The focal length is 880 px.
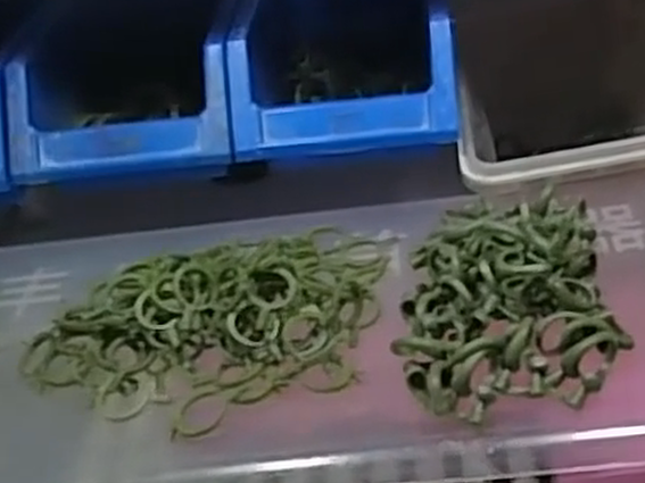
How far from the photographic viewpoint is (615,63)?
608 mm

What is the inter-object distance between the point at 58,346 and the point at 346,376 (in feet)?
0.432

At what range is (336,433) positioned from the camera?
377 mm

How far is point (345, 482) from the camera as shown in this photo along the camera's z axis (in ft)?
1.512

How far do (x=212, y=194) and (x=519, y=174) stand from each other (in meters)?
0.312

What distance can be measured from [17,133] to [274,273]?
0.625 ft

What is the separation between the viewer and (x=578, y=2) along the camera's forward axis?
1.940ft

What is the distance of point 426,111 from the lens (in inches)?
18.28

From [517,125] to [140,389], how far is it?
35.9 centimetres

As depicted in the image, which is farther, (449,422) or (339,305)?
(339,305)

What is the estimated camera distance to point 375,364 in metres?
0.388

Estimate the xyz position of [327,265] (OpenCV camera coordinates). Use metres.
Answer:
(0.003, 0.011, 0.420)

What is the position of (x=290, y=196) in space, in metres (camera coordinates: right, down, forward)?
(-0.024, -0.036, 0.686)

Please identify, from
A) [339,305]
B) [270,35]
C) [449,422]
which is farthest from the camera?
[270,35]

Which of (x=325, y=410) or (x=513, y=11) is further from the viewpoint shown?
(x=513, y=11)

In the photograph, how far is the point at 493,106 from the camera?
0.625m

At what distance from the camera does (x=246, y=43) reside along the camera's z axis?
1.572 feet

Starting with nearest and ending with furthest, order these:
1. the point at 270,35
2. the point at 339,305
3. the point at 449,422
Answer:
the point at 449,422 < the point at 339,305 < the point at 270,35

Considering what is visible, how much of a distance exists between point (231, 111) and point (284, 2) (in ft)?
0.431

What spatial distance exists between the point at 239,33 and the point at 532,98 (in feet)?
0.797

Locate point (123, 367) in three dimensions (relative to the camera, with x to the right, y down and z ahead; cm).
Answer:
(-8.5, 5.4, 39.6)

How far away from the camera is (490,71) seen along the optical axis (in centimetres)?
61.4

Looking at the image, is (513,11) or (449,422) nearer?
(449,422)
